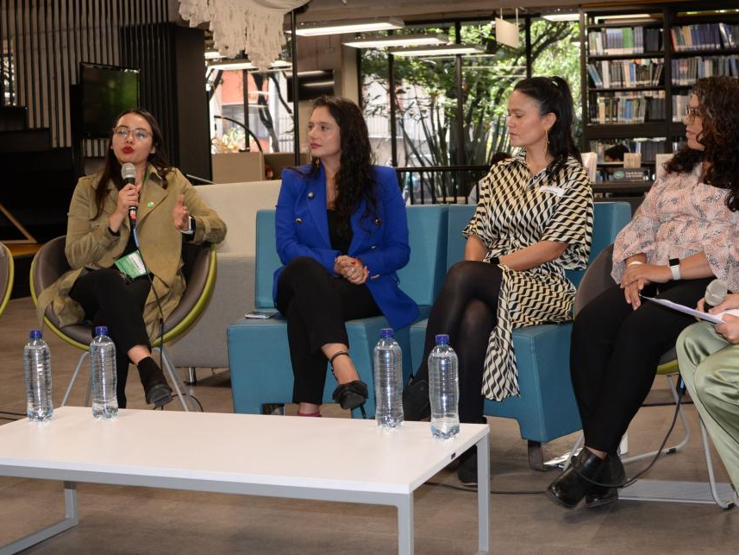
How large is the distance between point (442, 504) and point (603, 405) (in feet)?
1.76

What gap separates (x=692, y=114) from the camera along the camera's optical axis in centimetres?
297

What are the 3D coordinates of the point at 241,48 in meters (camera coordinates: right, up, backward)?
(-0.79, 1.41, -6.26)

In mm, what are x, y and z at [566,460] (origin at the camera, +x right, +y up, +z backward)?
(627, -583, -3231)

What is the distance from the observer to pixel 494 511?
2.80 metres

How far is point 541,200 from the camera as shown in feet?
10.7

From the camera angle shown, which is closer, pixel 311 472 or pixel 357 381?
pixel 311 472

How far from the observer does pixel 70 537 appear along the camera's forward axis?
8.86 feet

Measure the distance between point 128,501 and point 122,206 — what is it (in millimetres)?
1145

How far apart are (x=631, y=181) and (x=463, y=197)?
18.3 feet

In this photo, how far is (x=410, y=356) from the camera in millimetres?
3501

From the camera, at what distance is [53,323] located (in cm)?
366

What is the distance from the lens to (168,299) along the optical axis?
375 cm

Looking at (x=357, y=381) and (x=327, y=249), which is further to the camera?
(x=327, y=249)

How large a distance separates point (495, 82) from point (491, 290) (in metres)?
11.9

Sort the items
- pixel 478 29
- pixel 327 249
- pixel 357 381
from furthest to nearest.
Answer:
pixel 478 29
pixel 327 249
pixel 357 381

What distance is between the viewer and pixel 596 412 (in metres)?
2.75

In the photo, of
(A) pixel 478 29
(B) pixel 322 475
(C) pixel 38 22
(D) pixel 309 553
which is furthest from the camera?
(A) pixel 478 29

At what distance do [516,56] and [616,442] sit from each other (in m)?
12.3

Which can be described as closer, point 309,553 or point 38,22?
point 309,553

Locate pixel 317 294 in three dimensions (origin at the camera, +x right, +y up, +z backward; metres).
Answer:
(-0.16, -0.05, -3.17)

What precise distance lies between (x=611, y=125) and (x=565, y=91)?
7.76 meters

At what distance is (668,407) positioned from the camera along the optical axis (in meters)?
4.10
